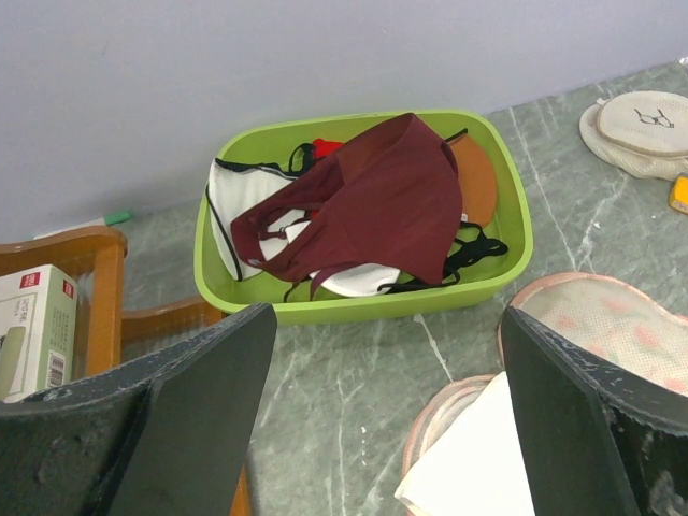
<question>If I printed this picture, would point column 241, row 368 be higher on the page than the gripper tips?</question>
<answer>No.</answer>
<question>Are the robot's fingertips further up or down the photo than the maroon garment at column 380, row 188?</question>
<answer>The robot's fingertips are further down in the photo.</answer>
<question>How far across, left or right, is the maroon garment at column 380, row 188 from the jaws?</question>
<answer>It comes to 1.0 inches left.</answer>
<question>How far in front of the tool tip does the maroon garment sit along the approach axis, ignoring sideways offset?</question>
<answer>Roughly 11.6 inches.</answer>
